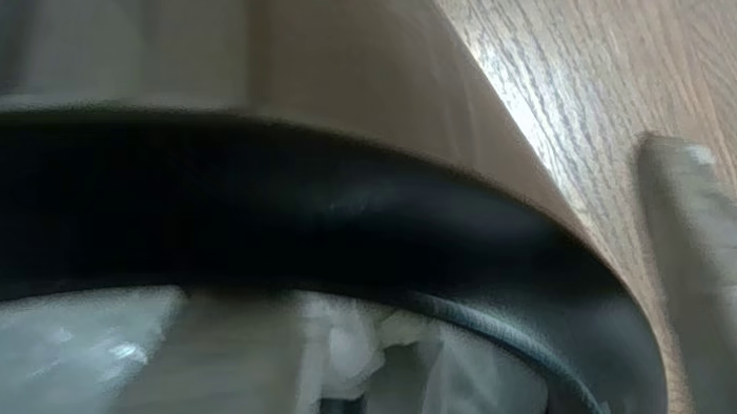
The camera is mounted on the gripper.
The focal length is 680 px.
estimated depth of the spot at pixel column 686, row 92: 49.2 centimetres
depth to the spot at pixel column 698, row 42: 46.8 centimetres
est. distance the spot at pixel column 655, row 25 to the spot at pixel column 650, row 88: 4.9 centimetres
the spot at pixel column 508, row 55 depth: 45.8 centimetres
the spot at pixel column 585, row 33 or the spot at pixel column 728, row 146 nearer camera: The spot at pixel column 585, row 33
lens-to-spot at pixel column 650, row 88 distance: 48.5 centimetres
